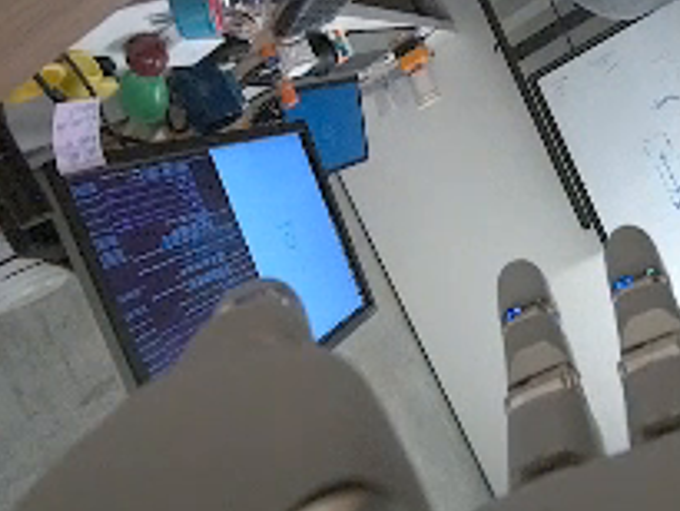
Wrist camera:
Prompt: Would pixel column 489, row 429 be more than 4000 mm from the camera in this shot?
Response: no

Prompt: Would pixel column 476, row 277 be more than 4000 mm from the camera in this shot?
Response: no

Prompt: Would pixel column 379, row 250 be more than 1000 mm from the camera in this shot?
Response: yes

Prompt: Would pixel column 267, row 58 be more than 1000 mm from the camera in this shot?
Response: yes

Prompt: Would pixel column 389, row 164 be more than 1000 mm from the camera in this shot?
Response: yes

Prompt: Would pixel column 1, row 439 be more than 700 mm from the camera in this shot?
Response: yes

